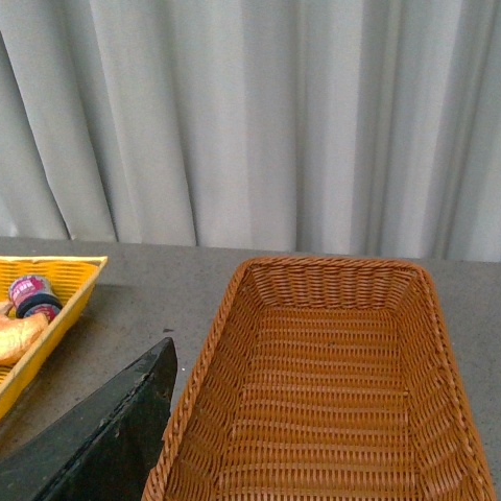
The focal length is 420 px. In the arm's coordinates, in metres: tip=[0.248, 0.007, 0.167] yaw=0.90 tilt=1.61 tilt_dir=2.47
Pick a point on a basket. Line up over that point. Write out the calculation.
Basket: at (324, 394)
Where the gripper would land: below the picture
Offset right in the picture ≈ 0.005 m
Offset up in the picture ≈ 0.231 m
Picture right, in the arm's axes = (cos(yaw), sin(yaw)) = (cos(0.90), sin(0.90)) = (0.622, 0.783)
Picture up, in the arm's axes = (-sin(yaw), cos(yaw)) = (-0.783, 0.622)
Move = offset right × picture right + offset up × picture up = 0.005 × (0.622, 0.783) + 0.231 × (-0.783, 0.622) = (-0.178, 0.148) m
Goal = tip + move = (0.248, 0.007) + (-0.178, 0.148) = (0.070, 0.155) m
Length of the move = √((-0.178)² + 0.148²) = 0.231 m
Lined up already (within 0.02 m)? 0.231 ≥ 0.02, so no
